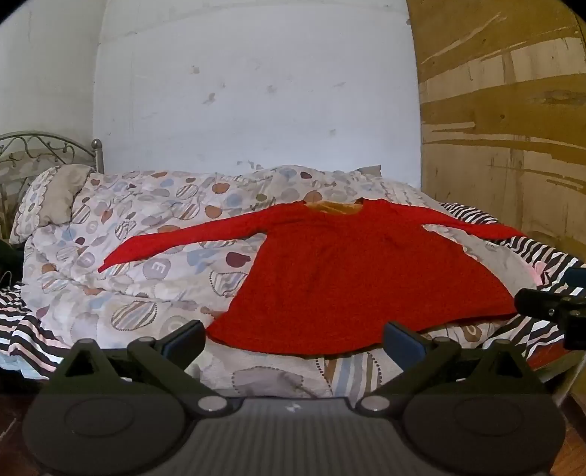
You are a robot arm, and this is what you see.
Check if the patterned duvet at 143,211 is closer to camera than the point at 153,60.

Yes

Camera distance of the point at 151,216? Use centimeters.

From where the picture was taken, the point at 151,216 is about 68.6 centimeters away.

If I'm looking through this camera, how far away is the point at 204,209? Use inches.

In this image, the depth of the point at 204,209 is roughly 30.2 inches.

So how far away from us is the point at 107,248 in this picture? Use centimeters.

Measured from the camera, the point at 107,248 is 61.9 centimeters away.

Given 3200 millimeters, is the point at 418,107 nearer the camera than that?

Yes

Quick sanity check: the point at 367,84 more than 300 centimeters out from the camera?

No

